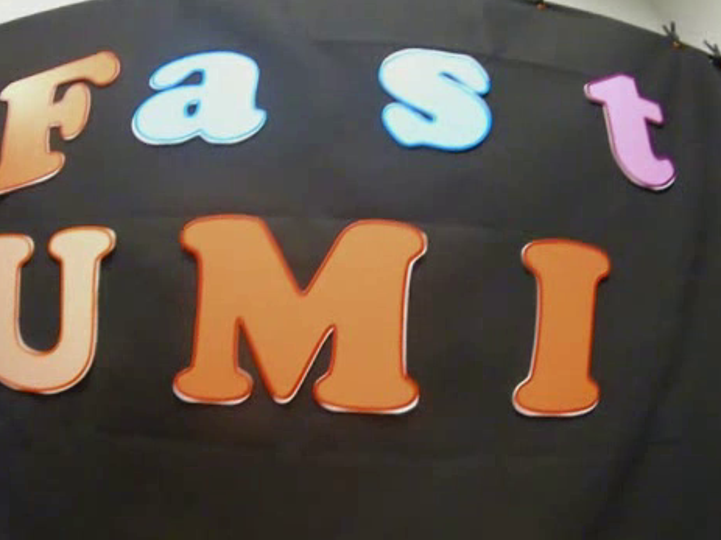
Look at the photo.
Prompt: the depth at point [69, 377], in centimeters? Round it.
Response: Point [69, 377] has a depth from the camera of 70 cm.

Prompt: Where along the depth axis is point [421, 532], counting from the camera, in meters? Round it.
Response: The distance from the camera to point [421, 532] is 0.67 m.

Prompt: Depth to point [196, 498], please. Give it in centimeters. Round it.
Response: The distance from the camera to point [196, 498] is 67 cm.

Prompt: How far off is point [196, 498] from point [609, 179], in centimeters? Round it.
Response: The direct distance between point [609, 179] and point [196, 498] works out to 91 cm.

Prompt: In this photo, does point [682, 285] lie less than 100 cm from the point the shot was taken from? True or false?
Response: true

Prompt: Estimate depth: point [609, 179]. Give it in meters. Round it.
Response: In this image, the depth of point [609, 179] is roughly 0.81 m.

